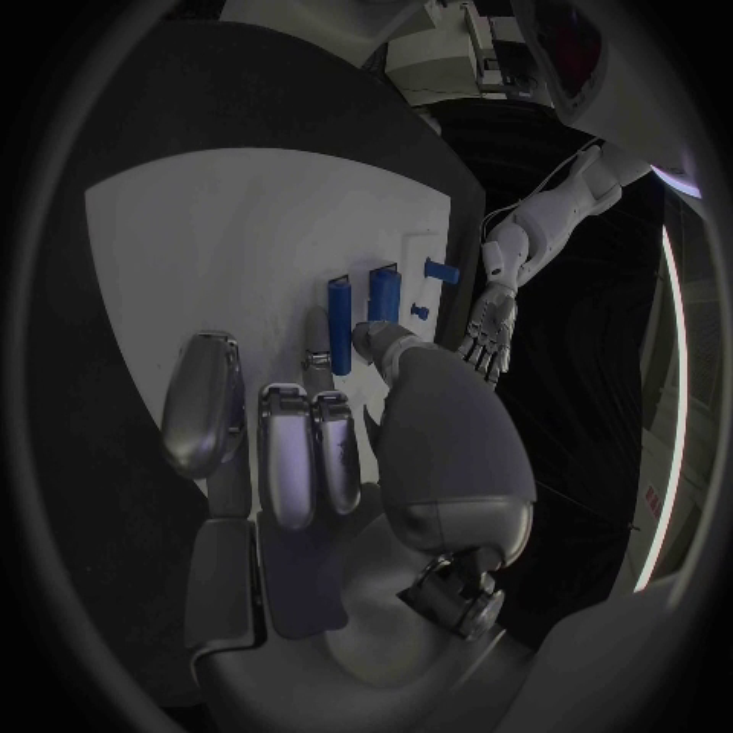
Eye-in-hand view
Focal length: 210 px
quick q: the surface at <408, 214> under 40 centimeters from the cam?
Yes
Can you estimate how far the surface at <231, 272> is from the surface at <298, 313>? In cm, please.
5.1 centimeters
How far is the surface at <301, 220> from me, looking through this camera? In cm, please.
11.3 centimeters
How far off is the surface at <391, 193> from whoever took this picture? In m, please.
0.168 meters
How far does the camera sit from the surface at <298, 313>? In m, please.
0.134 meters
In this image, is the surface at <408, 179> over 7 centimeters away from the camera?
Yes
